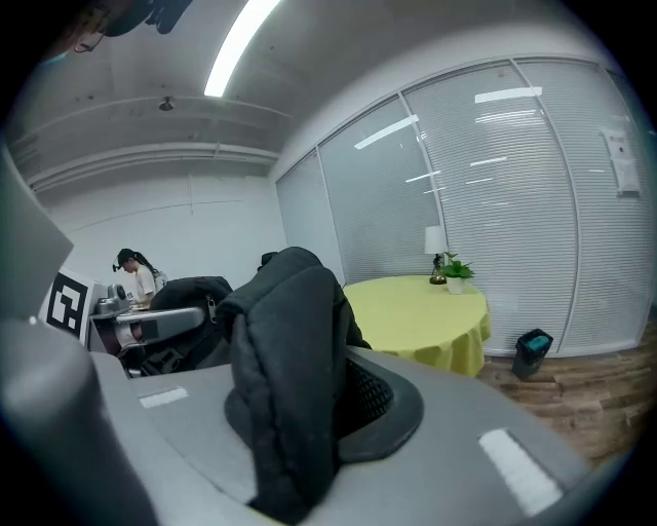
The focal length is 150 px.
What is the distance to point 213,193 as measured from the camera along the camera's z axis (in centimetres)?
197.4

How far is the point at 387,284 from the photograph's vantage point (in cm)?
121.3

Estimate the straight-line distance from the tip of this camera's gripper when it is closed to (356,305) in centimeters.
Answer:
85.9

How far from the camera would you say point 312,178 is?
73.75 inches

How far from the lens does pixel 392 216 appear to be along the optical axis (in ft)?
4.32

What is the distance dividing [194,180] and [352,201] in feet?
7.99

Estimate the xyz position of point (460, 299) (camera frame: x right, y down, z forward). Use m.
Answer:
(0.673, 0.184, 0.645)

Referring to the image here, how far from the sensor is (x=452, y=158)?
0.86 meters

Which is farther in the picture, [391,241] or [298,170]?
[298,170]

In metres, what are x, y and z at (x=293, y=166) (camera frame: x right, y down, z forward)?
(-0.537, -1.442, 2.062)

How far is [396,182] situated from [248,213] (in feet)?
7.26

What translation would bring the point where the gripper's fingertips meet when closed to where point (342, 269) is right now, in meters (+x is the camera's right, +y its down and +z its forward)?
(0.166, 0.020, 1.750)

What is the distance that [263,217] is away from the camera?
2456 mm

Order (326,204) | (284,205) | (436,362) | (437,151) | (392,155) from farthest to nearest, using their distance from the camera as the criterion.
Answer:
1. (284,205)
2. (326,204)
3. (392,155)
4. (437,151)
5. (436,362)

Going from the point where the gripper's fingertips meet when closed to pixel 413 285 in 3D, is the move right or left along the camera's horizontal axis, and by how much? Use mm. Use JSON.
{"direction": "right", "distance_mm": 618}

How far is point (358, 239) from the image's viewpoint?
1616 mm

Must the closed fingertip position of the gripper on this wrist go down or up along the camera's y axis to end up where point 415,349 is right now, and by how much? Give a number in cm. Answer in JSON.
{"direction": "down", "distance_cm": 22.7}

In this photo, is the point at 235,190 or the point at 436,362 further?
the point at 235,190

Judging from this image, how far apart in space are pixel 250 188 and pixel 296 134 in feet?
3.82

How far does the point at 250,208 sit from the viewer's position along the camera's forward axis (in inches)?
92.12

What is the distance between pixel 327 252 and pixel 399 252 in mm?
907

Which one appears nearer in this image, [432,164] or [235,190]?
[432,164]

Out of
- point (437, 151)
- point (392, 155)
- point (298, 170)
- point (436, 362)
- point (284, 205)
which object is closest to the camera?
point (436, 362)

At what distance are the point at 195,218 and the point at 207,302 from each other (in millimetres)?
2546

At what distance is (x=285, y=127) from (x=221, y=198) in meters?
1.54

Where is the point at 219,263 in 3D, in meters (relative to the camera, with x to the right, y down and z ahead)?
(-1.629, -0.003, 2.019)

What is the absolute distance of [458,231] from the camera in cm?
96.9
